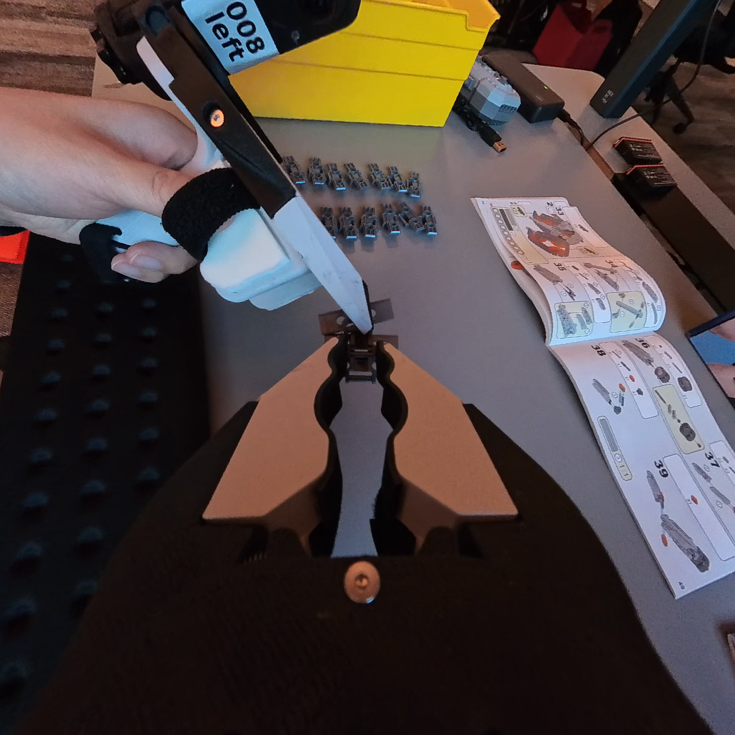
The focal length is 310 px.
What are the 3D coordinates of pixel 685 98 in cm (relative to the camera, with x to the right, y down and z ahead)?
(263.2, -223.0, 255.3)

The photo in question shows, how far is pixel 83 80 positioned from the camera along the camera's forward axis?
52.82 inches

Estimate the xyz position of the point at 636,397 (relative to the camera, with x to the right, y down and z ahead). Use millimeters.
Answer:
(221, 24, 253)

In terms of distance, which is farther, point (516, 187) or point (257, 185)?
point (516, 187)

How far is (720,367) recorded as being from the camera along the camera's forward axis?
0.281 meters

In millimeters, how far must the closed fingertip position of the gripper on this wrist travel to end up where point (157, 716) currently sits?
130

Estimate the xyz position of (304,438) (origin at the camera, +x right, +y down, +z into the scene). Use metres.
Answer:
(-0.017, 0.019, 0.082)

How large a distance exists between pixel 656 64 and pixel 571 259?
0.396 meters

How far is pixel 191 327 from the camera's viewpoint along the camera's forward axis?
203mm

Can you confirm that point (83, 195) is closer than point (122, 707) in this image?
No

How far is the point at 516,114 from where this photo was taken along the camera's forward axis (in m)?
0.434

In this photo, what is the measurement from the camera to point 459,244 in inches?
11.88

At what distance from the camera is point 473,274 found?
28.9 centimetres

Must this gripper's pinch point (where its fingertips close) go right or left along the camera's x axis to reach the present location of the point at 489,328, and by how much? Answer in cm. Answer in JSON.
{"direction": "right", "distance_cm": 10.6}

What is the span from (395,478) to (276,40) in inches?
8.66

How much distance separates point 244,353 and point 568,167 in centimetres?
46.5

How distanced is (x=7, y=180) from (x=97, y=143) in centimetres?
3.9

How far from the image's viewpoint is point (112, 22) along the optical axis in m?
0.140

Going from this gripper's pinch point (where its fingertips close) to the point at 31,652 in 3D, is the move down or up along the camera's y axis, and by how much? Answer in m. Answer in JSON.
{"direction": "down", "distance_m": 0.128}

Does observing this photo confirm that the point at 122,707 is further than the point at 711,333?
No

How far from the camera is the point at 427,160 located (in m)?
0.350

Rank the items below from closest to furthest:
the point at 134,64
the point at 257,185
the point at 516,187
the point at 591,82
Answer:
the point at 257,185, the point at 134,64, the point at 516,187, the point at 591,82

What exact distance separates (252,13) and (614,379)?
0.332 meters

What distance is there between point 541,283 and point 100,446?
1.090 feet

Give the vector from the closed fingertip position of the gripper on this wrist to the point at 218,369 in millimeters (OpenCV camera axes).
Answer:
(-99, 15, 55)

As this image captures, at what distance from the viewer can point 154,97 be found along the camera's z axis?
1.022ft

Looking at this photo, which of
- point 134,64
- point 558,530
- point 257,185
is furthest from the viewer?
point 134,64
